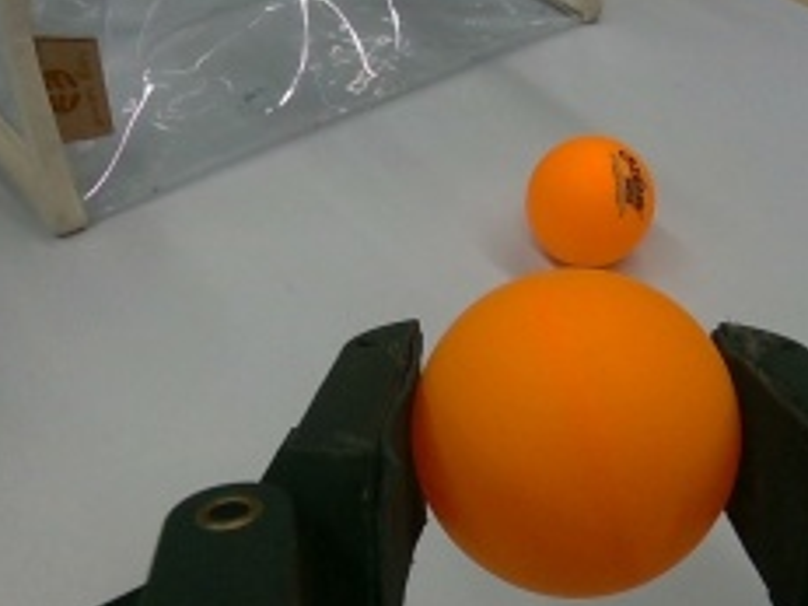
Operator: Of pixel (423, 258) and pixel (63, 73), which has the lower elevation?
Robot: pixel (423, 258)
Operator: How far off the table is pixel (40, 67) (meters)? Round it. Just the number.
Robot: 0.05
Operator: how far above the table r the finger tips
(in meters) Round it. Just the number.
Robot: 0.08
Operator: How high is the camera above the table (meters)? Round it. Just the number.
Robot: 0.17
